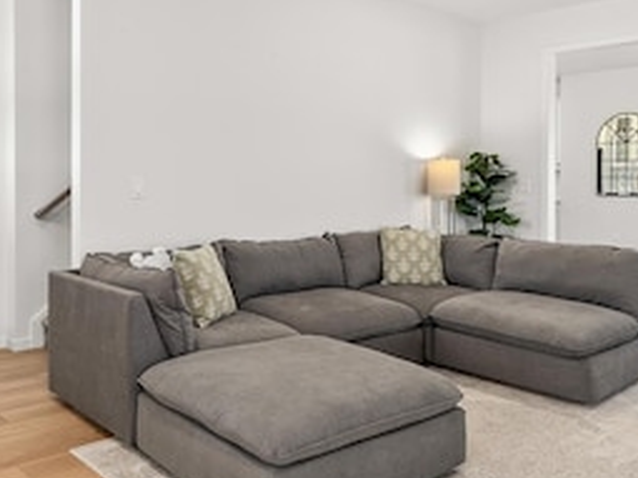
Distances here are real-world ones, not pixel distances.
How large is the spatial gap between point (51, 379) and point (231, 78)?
229 cm

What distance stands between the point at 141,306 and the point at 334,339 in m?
1.08

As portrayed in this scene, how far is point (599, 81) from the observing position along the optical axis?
9566mm

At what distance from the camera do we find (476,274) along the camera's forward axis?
5.03m

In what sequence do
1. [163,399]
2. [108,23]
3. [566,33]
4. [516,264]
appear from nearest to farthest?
1. [163,399]
2. [108,23]
3. [516,264]
4. [566,33]

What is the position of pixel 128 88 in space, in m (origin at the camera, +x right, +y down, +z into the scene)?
(-1.19, -0.94, 4.15)

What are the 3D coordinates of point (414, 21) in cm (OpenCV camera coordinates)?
(84, -195, 600)

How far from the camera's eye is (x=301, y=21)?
5.11 meters

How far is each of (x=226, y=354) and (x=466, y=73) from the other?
4.50m

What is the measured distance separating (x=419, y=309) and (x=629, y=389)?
131 centimetres

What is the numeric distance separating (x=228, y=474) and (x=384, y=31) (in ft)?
14.0

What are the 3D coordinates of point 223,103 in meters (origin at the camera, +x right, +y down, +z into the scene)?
(-0.66, -0.95, 4.66)

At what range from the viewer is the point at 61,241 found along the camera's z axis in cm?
516

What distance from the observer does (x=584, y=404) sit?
3795 mm

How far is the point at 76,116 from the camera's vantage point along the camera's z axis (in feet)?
13.0

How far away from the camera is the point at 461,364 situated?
4323mm

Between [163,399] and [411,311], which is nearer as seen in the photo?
[163,399]

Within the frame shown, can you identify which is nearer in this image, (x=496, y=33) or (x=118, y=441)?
(x=118, y=441)

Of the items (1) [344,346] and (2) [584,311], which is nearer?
(1) [344,346]

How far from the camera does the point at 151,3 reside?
13.8ft

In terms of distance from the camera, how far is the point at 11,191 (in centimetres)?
491

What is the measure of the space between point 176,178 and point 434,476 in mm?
2541

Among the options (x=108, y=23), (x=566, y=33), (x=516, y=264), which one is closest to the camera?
(x=108, y=23)
